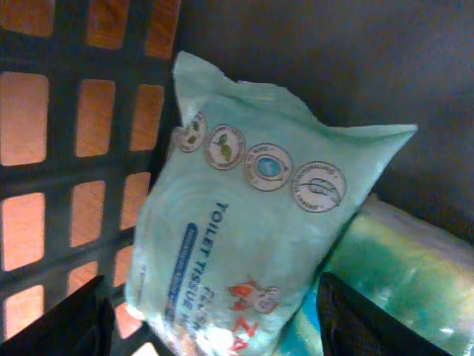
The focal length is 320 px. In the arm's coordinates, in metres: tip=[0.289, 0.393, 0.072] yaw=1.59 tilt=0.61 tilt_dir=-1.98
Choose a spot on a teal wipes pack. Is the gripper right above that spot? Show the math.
Teal wipes pack: at (269, 174)
Where the gripper would land: (226, 280)
Gap right in the picture ≈ 0.010 m
Gap up in the picture ≈ 0.035 m
Picture right, in the arm's axes = (cos(yaw), sin(yaw)) = (cos(1.59), sin(1.59)) = (-0.019, 1.000)
Picture up, in the arm's axes = (-sin(yaw), cos(yaw)) = (-1.000, -0.019)
Move = gap right × picture right + gap up × picture up = 0.010 × (-0.019, 1.000) + 0.035 × (-1.000, -0.019) = (-0.035, 0.009) m
Target = tip + move = (0.289, 0.393) + (-0.035, 0.009) = (0.254, 0.402) m
Length of the move = √((-0.035)² + 0.009²) = 0.036 m
Lined up (within 0.02 m)? 0.036 ≥ 0.02, so no
